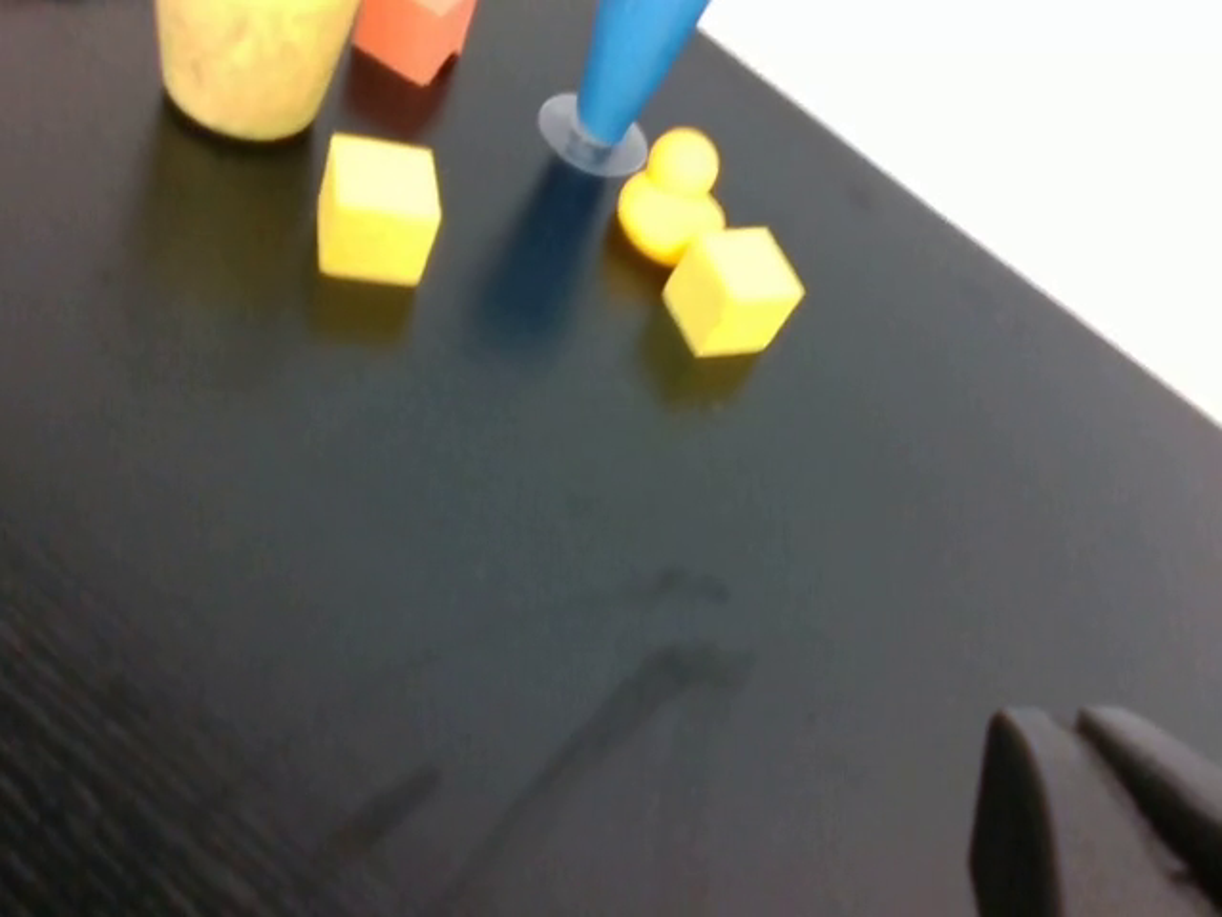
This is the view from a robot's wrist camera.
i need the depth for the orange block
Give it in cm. Somewhere near 49.5 cm.
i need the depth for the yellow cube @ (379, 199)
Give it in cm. Somewhere near 40.6 cm.
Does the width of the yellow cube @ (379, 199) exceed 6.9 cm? nope
